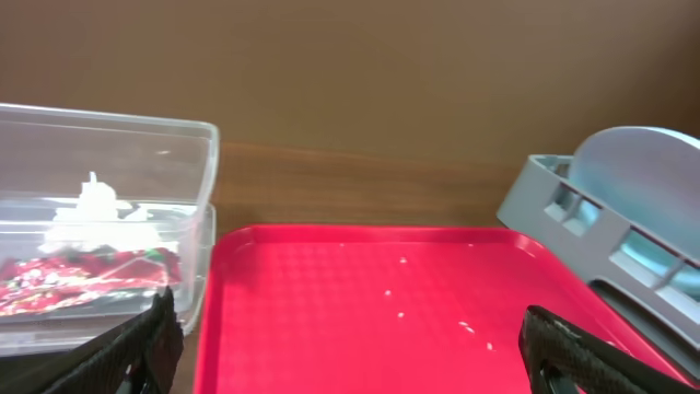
In a straight line, how far is the large red serving tray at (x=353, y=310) from the fingertips? -> roughly 24.0 centimeters
